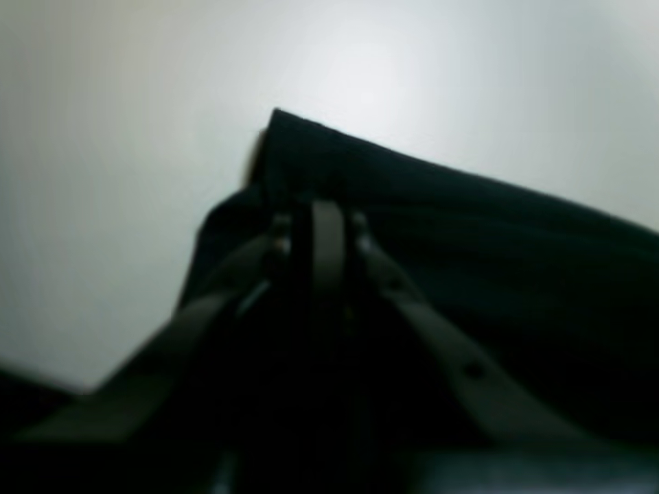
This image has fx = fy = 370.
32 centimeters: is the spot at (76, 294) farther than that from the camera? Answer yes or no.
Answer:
no
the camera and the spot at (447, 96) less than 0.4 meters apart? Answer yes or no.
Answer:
yes
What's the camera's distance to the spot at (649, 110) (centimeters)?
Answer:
Roughly 20.6 centimeters from the viewpoint.
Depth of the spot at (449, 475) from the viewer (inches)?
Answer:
It's 1.6 inches away.
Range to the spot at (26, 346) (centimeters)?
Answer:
That's 12.8 centimeters.
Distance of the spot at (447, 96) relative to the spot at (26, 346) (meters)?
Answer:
About 0.205 meters, straight-line.
